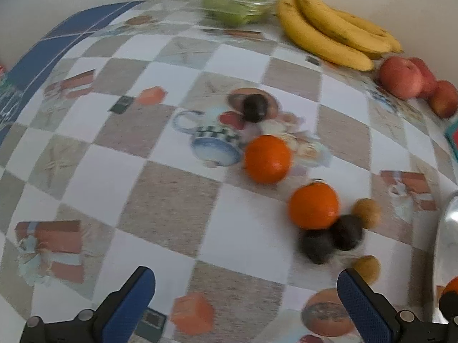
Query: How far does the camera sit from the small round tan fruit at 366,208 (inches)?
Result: 6.2 inches
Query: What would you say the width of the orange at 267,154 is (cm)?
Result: 3.4 centimeters
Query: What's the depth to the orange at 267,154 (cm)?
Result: 15.1 centimeters
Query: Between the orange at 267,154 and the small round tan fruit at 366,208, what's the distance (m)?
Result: 0.091 meters
